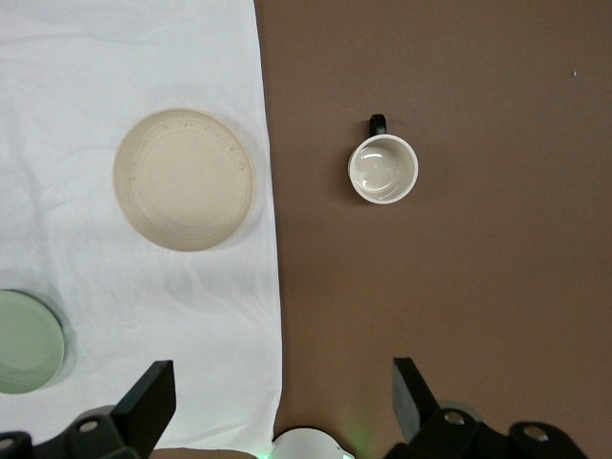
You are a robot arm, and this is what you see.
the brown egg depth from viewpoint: no brown egg in this image
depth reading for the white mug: 59cm
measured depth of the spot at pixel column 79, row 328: 66cm
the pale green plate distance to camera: 66cm
